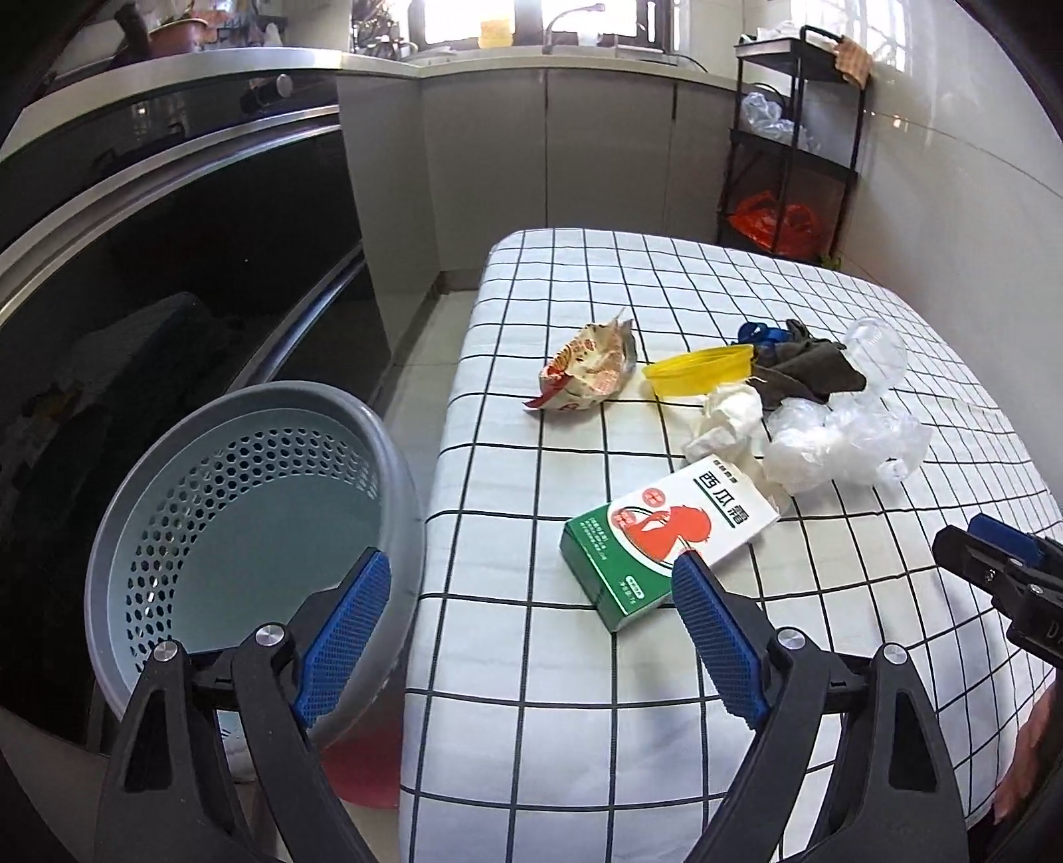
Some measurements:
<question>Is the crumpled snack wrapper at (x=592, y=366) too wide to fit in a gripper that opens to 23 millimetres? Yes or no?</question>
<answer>yes</answer>
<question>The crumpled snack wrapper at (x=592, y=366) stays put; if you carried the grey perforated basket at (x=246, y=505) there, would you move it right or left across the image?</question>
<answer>right</answer>
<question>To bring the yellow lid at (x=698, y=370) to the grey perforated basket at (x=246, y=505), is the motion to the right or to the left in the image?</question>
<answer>left</answer>
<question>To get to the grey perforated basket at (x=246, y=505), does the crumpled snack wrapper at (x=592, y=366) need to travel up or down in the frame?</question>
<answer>down</answer>
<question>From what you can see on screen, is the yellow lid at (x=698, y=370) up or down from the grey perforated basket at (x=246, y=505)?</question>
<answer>up</answer>
